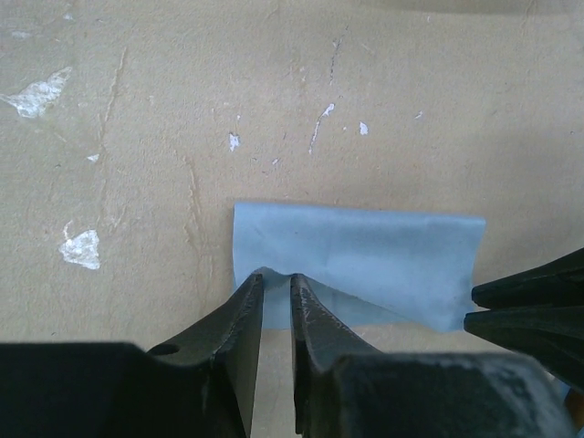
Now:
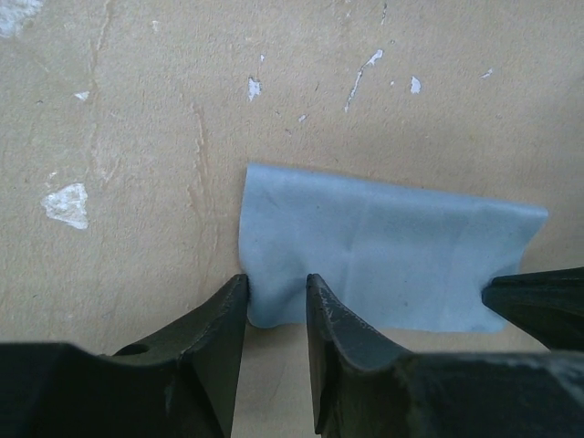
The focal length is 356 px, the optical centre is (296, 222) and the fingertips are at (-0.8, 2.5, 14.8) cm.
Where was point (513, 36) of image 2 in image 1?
[434, 86]
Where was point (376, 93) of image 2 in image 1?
[333, 137]
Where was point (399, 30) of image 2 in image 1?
[344, 88]
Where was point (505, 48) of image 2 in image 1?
[430, 95]
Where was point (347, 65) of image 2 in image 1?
[307, 117]
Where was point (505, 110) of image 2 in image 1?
[438, 142]
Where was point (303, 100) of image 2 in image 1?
[274, 147]
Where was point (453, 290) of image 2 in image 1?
[419, 293]
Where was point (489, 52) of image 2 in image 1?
[418, 99]
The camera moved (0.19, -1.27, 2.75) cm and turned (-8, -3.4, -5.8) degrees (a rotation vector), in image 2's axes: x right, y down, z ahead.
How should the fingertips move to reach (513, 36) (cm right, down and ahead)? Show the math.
Same point in image 1: (434, 86)
Lens distortion: small
With the camera's turn undone = (434, 86) rotated by (8, 3.4, 5.8) degrees = (486, 38)
Disparity in x = 486 - 513 = -27 px
Pixels from centre = 486 - 296 = 190 px
Depth = (focal length · move right - pixels from centre · move ahead) / disparity = (356 · 0.19 - 190 · 2.75) / (-27) = (67.64 - 522.5) / (-27) = -454.86 / (-27) = 16.8 cm
Right of the camera ≈ 10.4 cm
Down from the camera ≈ -8.9 cm
Offset = (right, down, depth) - fingertips = (10.4, -8.9, 16.8) - (-0.8, 2.5, 14.8) = (11.2, -11.4, 2.0) cm
Between the fingers? no
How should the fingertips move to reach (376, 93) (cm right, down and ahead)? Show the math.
Same point in image 1: (333, 137)
Lens distortion: small
With the camera's turn undone = (333, 137) rotated by (8, 3.4, 5.8) degrees = (368, 87)
Disparity in x = 368 - 376 = -8 px, too small to triangulate
Depth ≈ 15.3 cm
Right of the camera = (x - centre x) · depth / focal length = (376 - 296) · 15.3 / 356 = 3.4 cm
Down from the camera = (y - centre y) · depth / focal length = (93 - 222) · 15.3 / 356 = -5.5 cm
Offset = (right, down, depth) - fingertips = (3.4, -5.5, 15.3) - (-0.8, 2.5, 14.8) = (4.2, -8.0, 0.5) cm
Between the fingers? no
